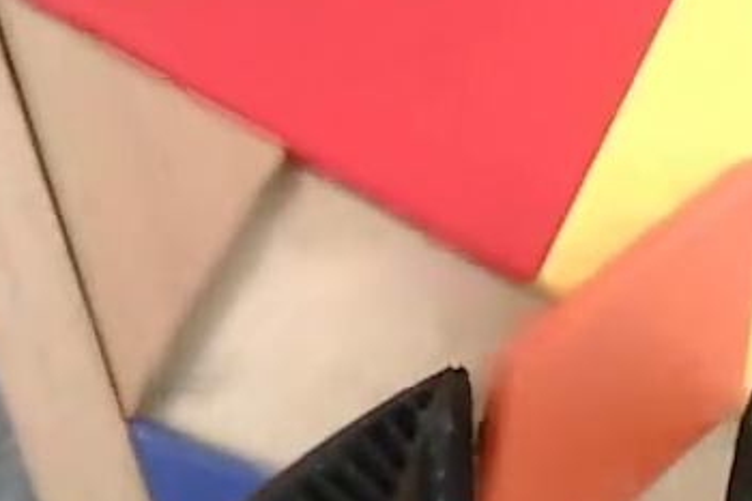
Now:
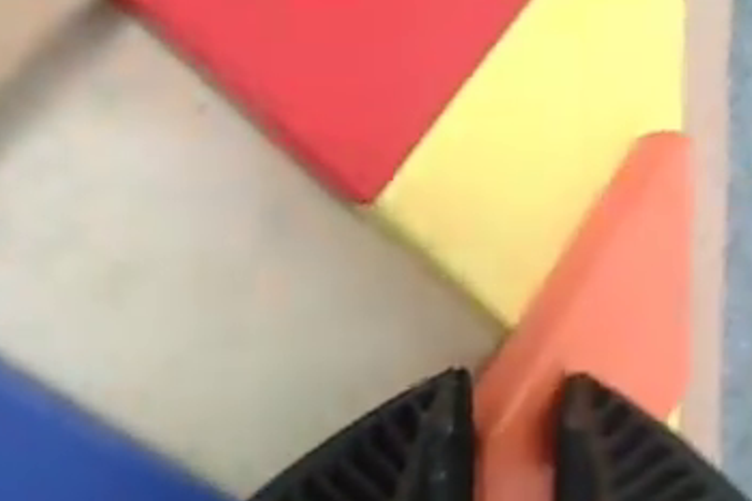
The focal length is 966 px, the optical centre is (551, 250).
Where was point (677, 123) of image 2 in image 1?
out of view
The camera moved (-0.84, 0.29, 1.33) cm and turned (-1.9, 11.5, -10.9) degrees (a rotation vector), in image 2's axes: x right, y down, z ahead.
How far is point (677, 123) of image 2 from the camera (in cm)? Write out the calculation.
Same point in image 1: out of view, so can't triangulate
Depth by eye: about 14.0 cm
